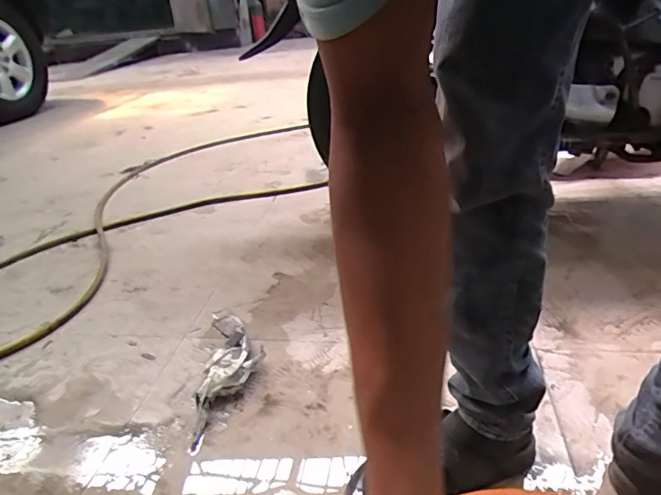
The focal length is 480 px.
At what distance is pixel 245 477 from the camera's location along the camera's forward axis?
0.623 meters

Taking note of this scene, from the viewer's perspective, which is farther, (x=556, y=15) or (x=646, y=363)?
(x=646, y=363)

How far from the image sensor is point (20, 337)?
997 millimetres

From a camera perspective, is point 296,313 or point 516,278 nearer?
point 516,278

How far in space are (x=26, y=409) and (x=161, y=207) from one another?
1051 millimetres

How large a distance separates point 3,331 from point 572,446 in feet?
3.668

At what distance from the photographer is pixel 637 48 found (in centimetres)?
106.6

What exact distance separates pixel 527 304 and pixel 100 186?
2.151 metres

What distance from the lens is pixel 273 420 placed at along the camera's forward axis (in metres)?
0.704

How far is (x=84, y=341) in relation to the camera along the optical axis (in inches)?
38.91

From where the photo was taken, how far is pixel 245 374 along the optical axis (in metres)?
0.793

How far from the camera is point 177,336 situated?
3.092ft

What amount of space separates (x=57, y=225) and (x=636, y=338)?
5.971 ft

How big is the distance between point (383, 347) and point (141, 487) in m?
0.529

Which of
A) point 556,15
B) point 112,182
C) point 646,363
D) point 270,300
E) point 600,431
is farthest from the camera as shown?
point 112,182

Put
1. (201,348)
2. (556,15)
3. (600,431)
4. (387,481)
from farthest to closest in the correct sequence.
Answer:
(201,348) → (600,431) → (556,15) → (387,481)

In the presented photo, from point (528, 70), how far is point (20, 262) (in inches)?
61.82

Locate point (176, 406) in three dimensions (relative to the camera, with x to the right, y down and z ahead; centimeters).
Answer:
(-24.4, 25.3, 76.0)

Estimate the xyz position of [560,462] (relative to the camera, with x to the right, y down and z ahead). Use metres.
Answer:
(0.292, 0.274, 0.608)

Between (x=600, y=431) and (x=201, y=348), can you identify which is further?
(x=201, y=348)

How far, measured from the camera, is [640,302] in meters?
0.915

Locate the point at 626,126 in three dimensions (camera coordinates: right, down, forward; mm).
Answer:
(680, -278, 1100)

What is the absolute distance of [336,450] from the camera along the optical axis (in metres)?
0.643
